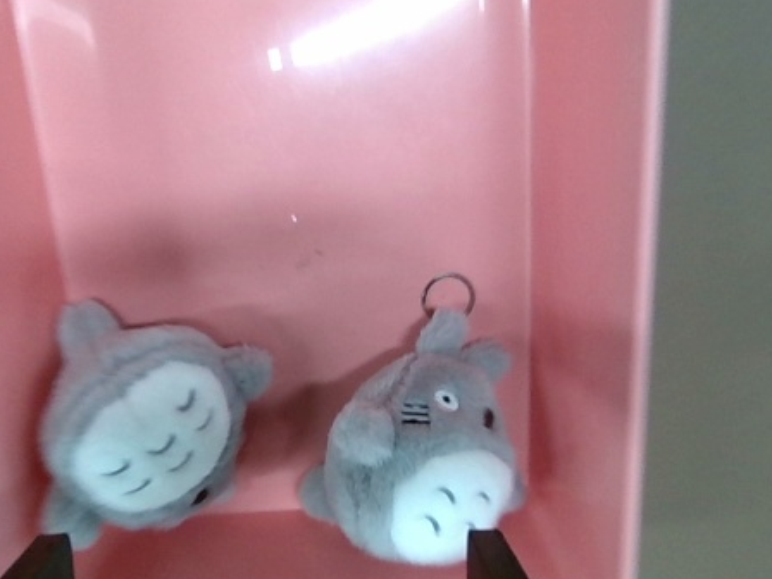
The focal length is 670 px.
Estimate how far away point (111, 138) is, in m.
0.293
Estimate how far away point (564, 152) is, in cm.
25.6
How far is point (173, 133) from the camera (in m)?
0.291
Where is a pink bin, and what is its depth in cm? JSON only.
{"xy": [235, 109], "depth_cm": 28.7}
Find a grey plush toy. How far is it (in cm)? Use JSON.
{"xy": [143, 419], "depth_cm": 26.1}
